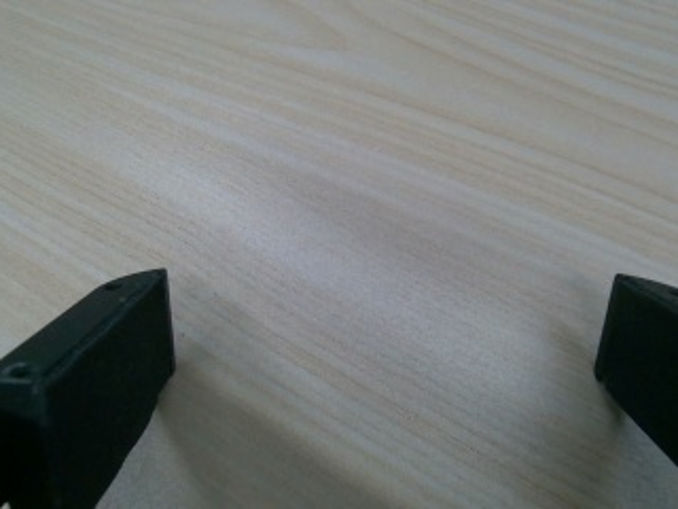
checking depth order, point 151,361 or point 513,255 nearer the camera? point 151,361
What's the depth to point 234,232, in cm? approximately 11.5 cm
From where this photo was taken, how far away is point 403,365, in cm? approximately 10.0 cm
Estimate the camera's range to point 496,327. Answer in cm. approximately 10.4 cm
Checking: how far is point 276,416 from my camera right now, in cm? approximately 9.6 cm
